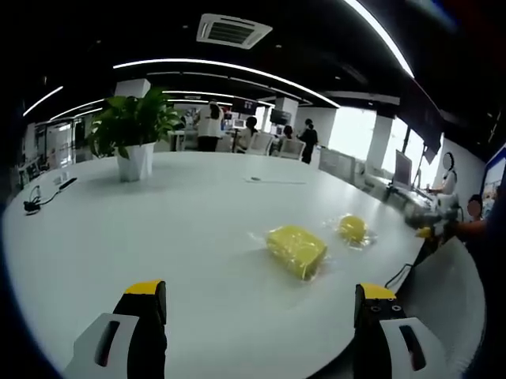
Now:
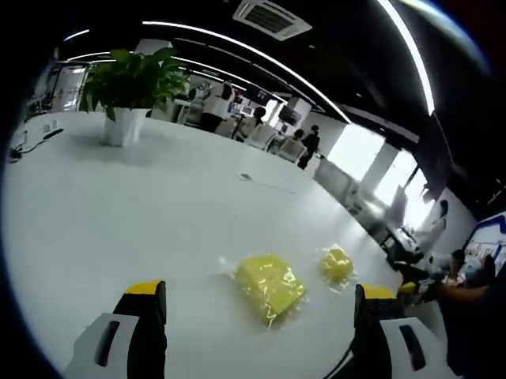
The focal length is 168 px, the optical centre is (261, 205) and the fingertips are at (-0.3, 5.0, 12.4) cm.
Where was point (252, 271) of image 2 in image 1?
[277, 239]
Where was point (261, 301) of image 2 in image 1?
[289, 257]
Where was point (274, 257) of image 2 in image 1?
[293, 226]
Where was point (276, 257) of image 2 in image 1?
[294, 227]
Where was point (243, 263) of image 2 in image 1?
[269, 235]
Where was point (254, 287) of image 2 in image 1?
[280, 248]
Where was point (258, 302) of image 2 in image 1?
[287, 259]
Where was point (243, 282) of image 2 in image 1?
[271, 246]
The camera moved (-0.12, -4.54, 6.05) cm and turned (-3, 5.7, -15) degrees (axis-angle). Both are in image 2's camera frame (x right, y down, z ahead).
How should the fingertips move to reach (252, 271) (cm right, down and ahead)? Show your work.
Same point in image 1: (277, 239)
Lens distortion: too large to triangulate
Depth ≈ 21.2 cm
Right of the camera ≈ -1.2 cm
Down from the camera ≈ 8.9 cm
From the fingertips = (right, down, depth) - fingertips = (-1.2, 8.9, 21.2) - (-0.3, 5.0, 12.4) = (-0.9, 3.9, 8.8) cm
Would the fingertips close on that exact spot? no
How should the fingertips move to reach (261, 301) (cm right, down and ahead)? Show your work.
Same point in image 1: (289, 257)
Lens distortion: too large to triangulate
Depth ≈ 19.3 cm
Right of the camera ≈ 0.0 cm
Down from the camera ≈ 12.5 cm
From the fingertips = (right, down, depth) - fingertips = (0.0, 12.5, 19.3) - (-0.3, 5.0, 12.4) = (0.3, 7.5, 6.9) cm
Would the fingertips close on that exact spot? no
